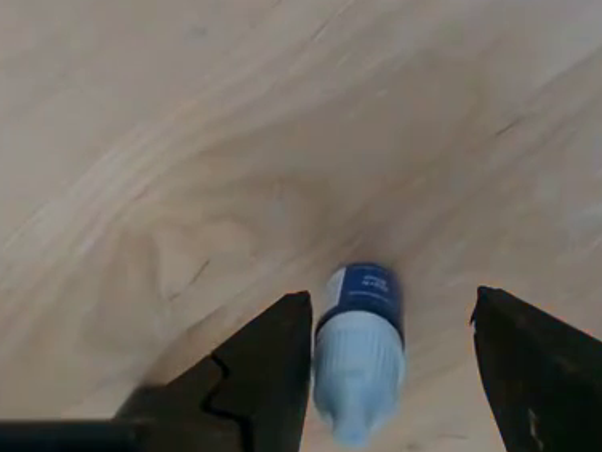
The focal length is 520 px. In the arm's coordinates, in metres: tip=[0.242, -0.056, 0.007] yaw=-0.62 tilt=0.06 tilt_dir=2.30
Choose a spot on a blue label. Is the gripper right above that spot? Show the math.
Blue label: pixel (369, 289)
Where the gripper would land: (388, 302)
Error right in the picture ≈ -0.004 m
Error up in the picture ≈ 0.003 m
Picture right, in the arm's axes = (cos(yaw), sin(yaw)) = (cos(-0.62), sin(-0.62)) = (0.814, -0.581)
Picture up, in the arm's axes = (-sin(yaw), cos(yaw)) = (0.581, 0.814)
Move = error right · picture right + error up · picture up = -0.004 · (0.814, -0.581) + 0.003 · (0.581, 0.814) = (-0.002, 0.005) m
Target = tip + move = (0.242, -0.056) + (-0.002, 0.005) = (0.240, -0.051) m
Distance to move = √((-0.002)² + 0.005²) = 0.005 m
Lined up (within 0.02 m)? 0.005 < 0.02, so yes
